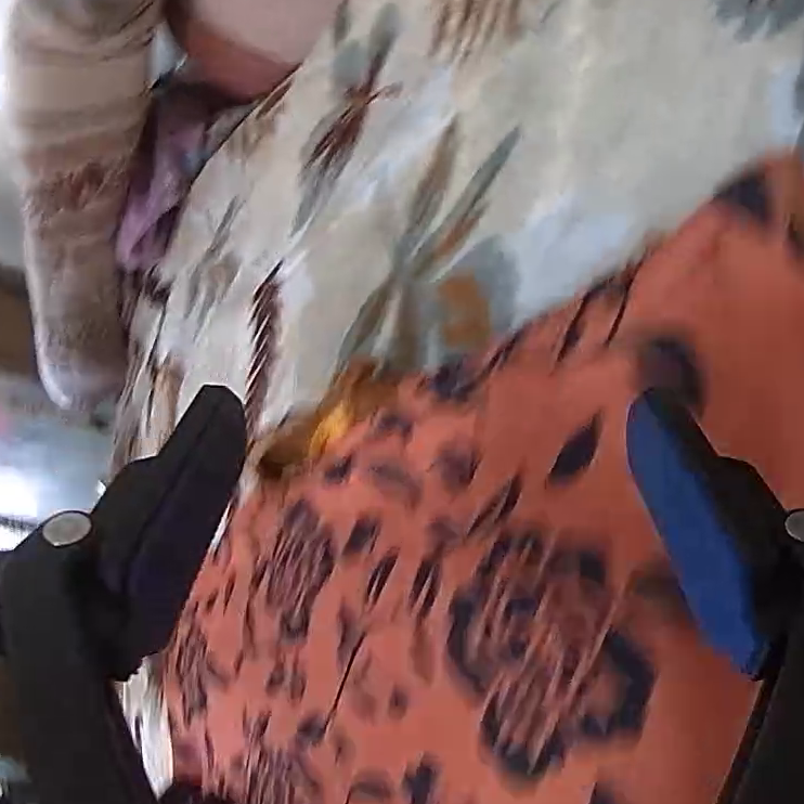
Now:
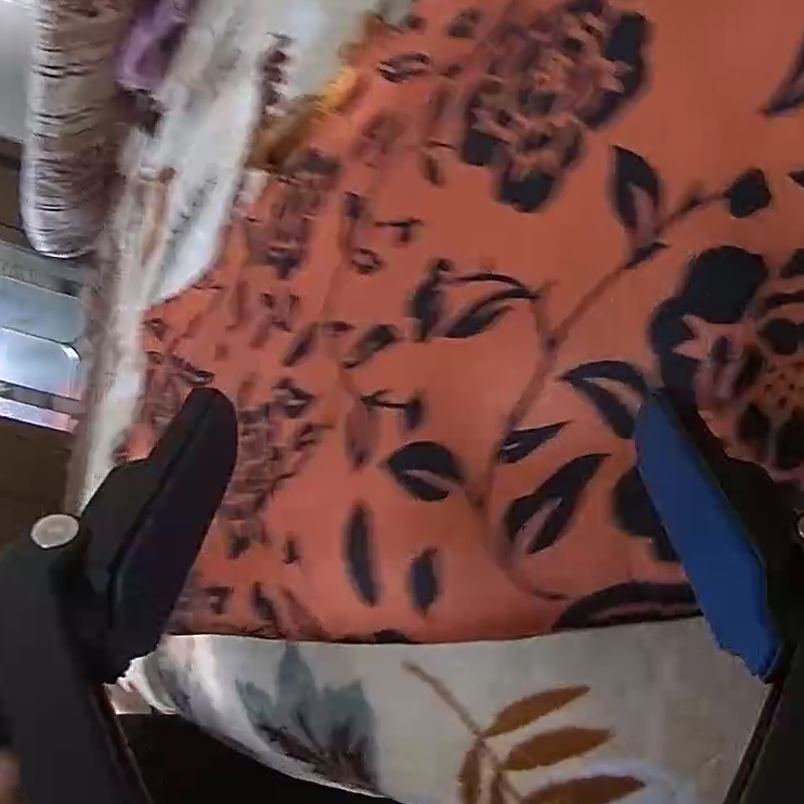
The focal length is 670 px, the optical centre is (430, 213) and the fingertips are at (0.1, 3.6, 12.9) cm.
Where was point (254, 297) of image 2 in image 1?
[266, 640]
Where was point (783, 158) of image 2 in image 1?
out of view
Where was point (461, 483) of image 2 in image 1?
out of view
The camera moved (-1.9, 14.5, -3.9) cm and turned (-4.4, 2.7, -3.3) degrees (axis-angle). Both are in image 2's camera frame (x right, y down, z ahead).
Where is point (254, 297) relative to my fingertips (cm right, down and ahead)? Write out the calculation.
In image 1: (266, 640)
Lens distortion: too large to triangulate
Depth by eye ~ 32.9 cm
Right of the camera ~ -8.9 cm
Down from the camera ~ 4.2 cm
Offset = (right, down, depth) - fingertips = (-8.9, 4.2, 32.9) - (0.1, 3.6, 12.9) = (-9.0, 0.6, 20.0) cm
Between the fingers? no
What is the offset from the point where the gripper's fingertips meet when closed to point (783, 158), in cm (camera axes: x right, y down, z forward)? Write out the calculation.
In image 1: out of view, so can't triangulate
Depth by eye ~ 11.8 cm
Right of the camera ~ 6.9 cm
Down from the camera ~ -1.1 cm
Offset = (right, down, depth) - fingertips = (6.9, -1.1, 11.8) - (0.1, 3.6, 12.9) = (6.8, -4.7, -1.1) cm
Between the fingers? no
